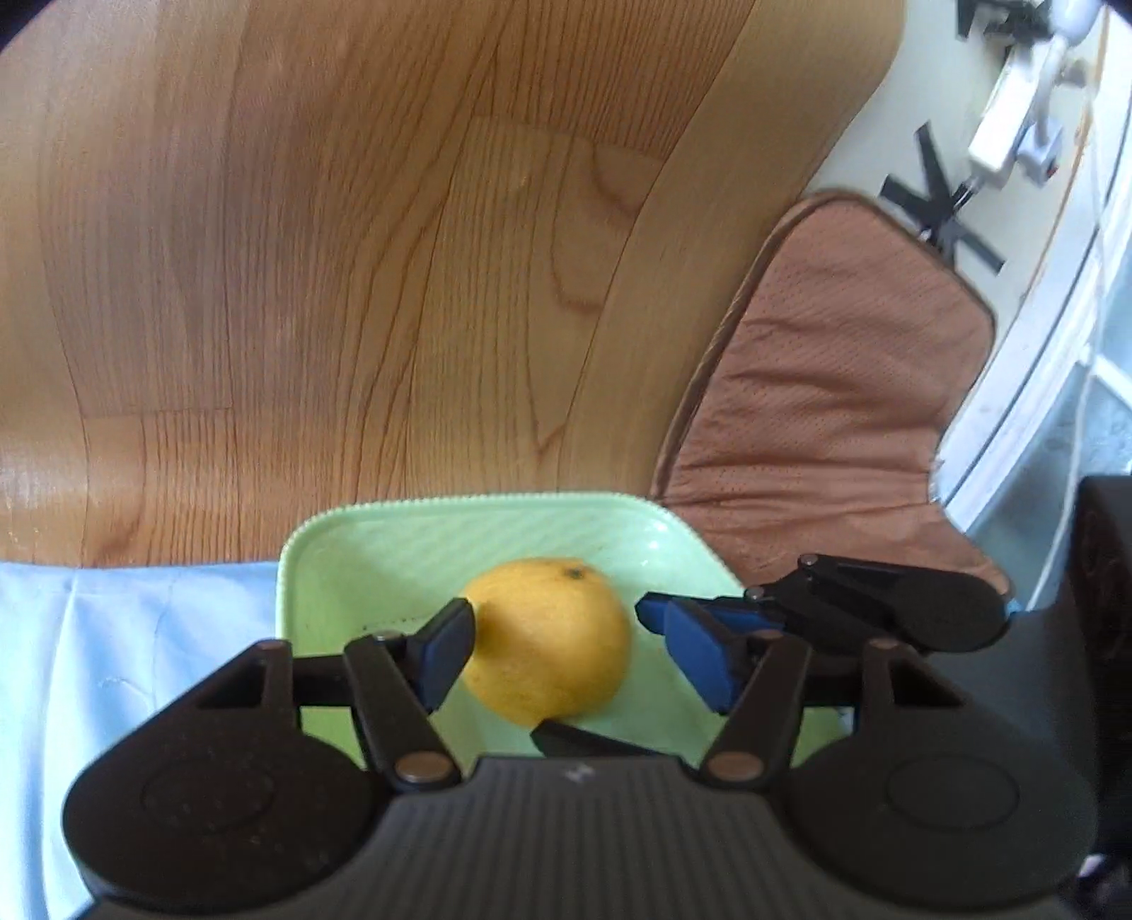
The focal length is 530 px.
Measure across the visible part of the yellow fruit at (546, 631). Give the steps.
True size ≈ 5.3 cm
Opposite edges: (546, 558), (546, 718)
Apparent size = 718 − 558 = 160 px
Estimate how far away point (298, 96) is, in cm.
12.5
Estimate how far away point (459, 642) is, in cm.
12.6
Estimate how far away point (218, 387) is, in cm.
19.6
